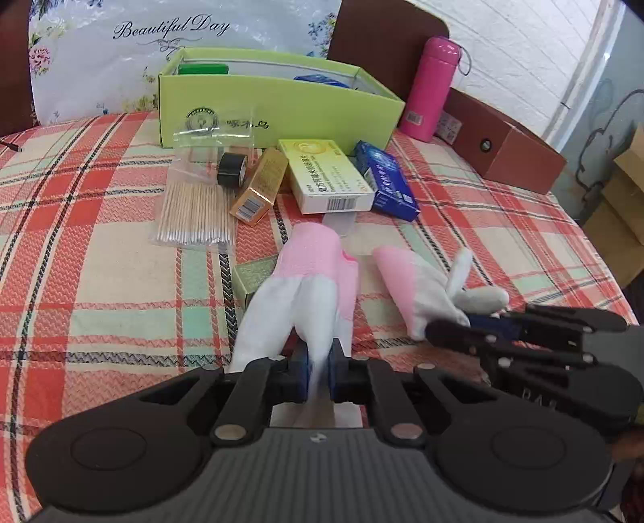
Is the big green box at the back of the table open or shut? Open
Set the gripper width for the slim gold carton at pixel column 259, row 186: how wide is it? 0.024 m
how far the pink bottle at pixel column 433, row 88 from the small gold box at pixel column 253, row 277 0.448 m
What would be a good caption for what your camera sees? A gripper with white-and-pink padded fingers reaches toward small boxes and a bag of cotton swabs on a plaid tablecloth.
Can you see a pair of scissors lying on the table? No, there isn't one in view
